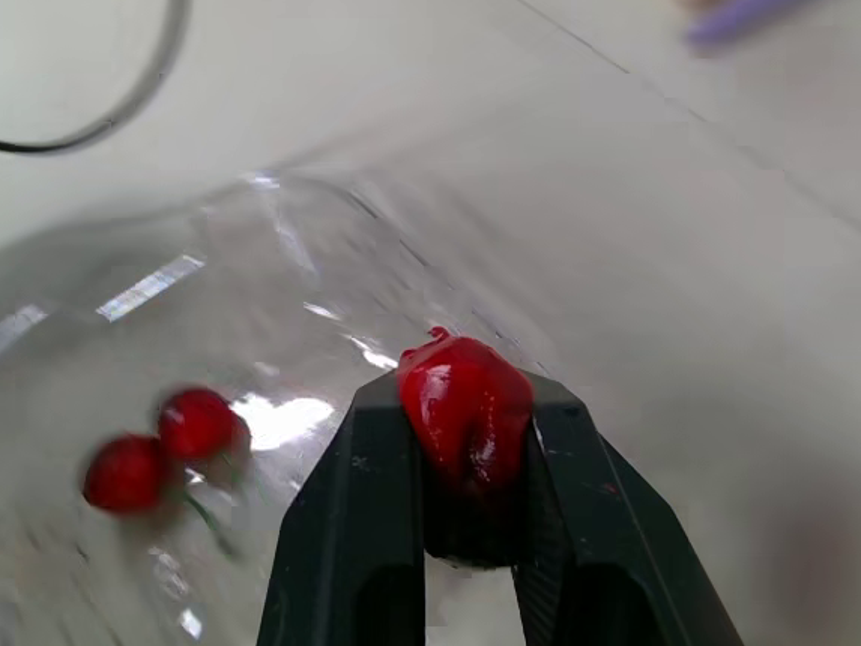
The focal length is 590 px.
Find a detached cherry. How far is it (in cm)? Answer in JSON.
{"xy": [126, 473], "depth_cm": 21.6}
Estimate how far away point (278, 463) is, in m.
0.239
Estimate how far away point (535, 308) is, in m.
0.250
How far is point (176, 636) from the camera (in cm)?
21.1
